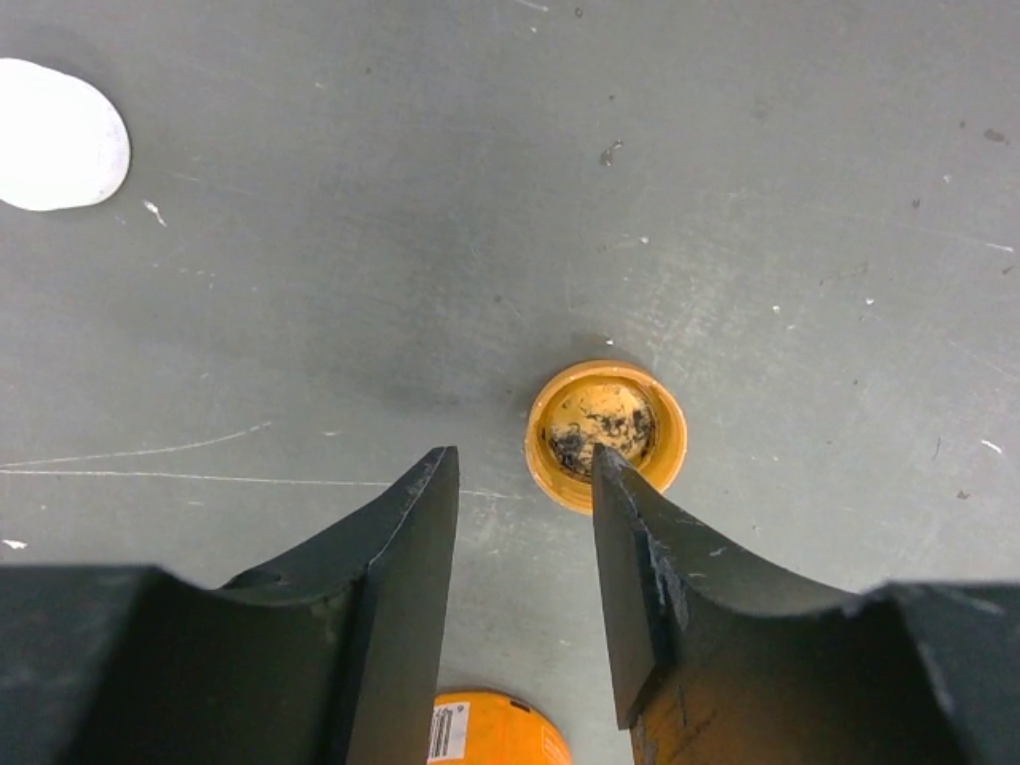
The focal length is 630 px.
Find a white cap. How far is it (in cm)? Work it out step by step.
Position in the image: (66, 150)
Opposite edges: (65, 75), (65, 207)
Apparent span = 207 - 75 = 132 px
Real span ≈ 2.9 cm
Depth = focal length * real span / apparent span = 630 * 2.9 / 132 = 13.8 cm
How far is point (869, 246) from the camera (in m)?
0.15
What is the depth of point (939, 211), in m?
0.15
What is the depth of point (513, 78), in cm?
14.3
